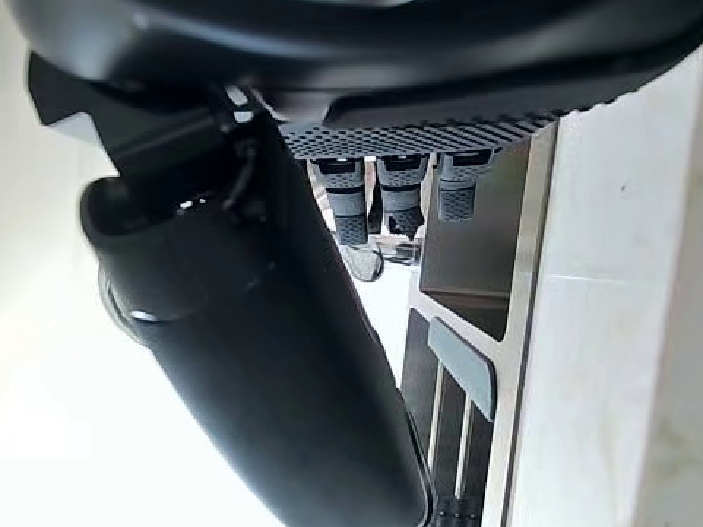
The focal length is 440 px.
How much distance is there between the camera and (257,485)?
80 mm

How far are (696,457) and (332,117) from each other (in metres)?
0.174

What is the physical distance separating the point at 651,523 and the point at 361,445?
0.141m

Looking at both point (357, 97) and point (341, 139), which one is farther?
point (341, 139)

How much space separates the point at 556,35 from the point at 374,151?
47mm

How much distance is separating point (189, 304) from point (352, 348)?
2.6cm

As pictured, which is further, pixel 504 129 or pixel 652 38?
pixel 504 129

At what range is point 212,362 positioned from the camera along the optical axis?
0.066 m

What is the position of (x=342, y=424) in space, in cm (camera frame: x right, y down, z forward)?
(-0.1, 2.7, 7.3)

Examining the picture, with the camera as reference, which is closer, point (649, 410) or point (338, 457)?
point (338, 457)

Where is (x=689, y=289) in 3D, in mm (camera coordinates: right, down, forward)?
(114, 9, 151)

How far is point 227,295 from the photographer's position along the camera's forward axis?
0.061m

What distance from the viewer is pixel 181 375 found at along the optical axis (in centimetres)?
6.9

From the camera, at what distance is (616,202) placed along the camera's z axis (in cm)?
18.3

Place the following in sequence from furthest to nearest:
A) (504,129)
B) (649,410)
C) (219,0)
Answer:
(649,410)
(504,129)
(219,0)

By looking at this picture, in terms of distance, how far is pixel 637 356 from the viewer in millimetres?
159

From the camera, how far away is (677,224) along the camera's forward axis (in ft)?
0.497

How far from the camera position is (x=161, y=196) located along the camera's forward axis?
58mm

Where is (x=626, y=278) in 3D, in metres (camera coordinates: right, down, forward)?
(0.106, 0.006, 0.172)

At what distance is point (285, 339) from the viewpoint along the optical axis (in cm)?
6.5

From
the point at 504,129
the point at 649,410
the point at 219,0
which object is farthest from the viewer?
the point at 649,410

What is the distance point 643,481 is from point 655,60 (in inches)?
6.11

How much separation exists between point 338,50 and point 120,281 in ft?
0.137
